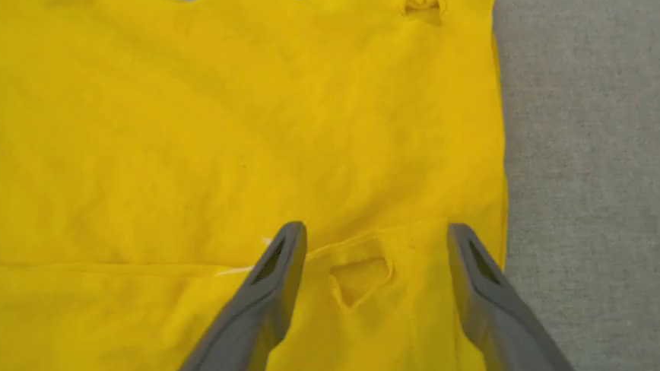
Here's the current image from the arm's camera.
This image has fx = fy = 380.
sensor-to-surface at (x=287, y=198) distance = 14 cm
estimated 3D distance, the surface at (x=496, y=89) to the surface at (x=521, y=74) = 2 cm
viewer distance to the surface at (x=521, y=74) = 15 cm
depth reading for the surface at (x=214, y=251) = 14 cm
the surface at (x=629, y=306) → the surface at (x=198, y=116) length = 18 cm
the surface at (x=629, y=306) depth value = 12 cm
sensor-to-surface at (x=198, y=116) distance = 16 cm
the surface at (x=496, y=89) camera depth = 14 cm
